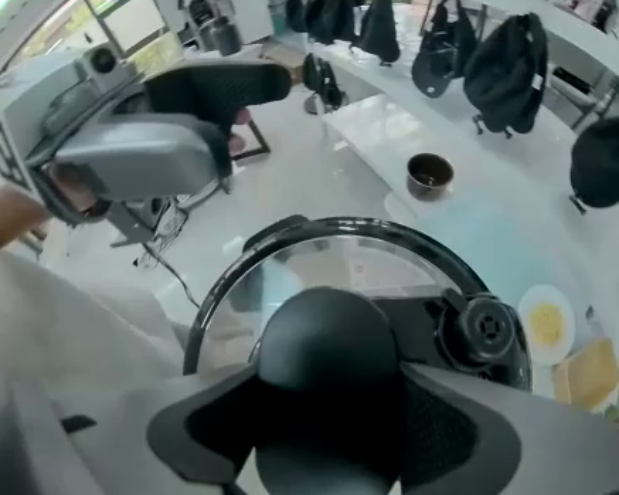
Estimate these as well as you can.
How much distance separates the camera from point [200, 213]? 58.0 inches
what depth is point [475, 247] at 13.5 inches
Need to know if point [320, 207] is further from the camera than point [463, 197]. yes
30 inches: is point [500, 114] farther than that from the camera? no
